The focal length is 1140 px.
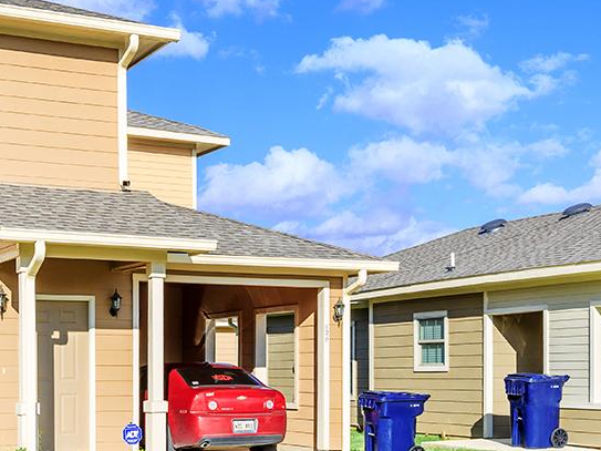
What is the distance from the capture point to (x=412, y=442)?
50.9 feet

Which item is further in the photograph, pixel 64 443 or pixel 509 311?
pixel 509 311

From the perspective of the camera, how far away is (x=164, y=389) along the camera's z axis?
15484mm

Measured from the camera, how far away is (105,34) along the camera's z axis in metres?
15.0

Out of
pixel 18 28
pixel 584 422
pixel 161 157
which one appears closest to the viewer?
pixel 18 28

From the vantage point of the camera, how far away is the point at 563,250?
19417 mm

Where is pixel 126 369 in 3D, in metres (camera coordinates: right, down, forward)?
(-2.22, 1.84, 14.68)

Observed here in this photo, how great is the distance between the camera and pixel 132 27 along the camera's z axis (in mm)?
14883

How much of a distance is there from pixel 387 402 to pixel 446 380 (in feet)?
22.0

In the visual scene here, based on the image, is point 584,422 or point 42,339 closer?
point 42,339

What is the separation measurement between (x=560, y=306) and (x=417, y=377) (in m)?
4.54

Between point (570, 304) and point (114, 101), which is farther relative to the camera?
point (570, 304)

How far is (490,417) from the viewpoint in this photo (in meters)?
20.4

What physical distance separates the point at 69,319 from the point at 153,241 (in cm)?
217

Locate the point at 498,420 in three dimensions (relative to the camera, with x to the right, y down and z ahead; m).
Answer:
(3.53, 3.47, 20.33)

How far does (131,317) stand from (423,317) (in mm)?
9041

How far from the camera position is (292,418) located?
1806 centimetres

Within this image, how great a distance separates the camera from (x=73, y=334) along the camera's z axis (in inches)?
577

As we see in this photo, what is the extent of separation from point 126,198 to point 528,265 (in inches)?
301

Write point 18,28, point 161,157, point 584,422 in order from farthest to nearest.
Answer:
point 161,157 → point 584,422 → point 18,28

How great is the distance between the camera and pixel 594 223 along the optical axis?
69.5 feet

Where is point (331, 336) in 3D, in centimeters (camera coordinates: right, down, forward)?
(45, 158, 1636)

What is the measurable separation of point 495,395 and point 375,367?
13.7 feet
